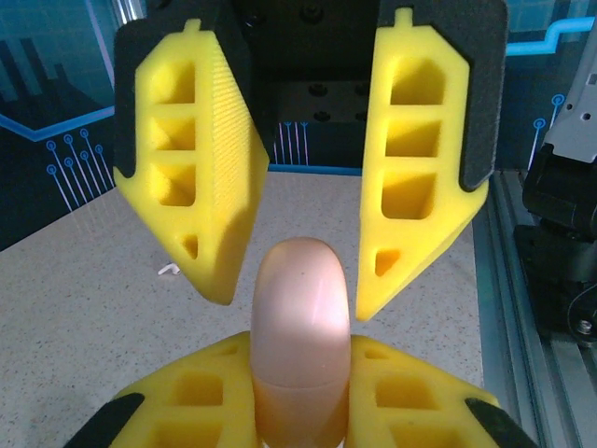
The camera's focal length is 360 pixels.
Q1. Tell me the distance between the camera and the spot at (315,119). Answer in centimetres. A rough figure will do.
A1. About 14 cm.

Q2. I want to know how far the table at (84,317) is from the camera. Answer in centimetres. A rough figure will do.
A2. About 43 cm.

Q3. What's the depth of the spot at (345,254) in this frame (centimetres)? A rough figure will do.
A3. About 49 cm.

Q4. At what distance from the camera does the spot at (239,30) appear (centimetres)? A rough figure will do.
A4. About 10 cm.

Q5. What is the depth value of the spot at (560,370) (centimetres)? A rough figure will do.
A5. About 31 cm.

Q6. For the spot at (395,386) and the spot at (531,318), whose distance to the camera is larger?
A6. The spot at (531,318).

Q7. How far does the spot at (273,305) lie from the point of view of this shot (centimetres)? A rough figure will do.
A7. About 7 cm.

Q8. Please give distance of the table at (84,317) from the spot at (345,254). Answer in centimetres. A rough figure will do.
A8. About 33 cm.

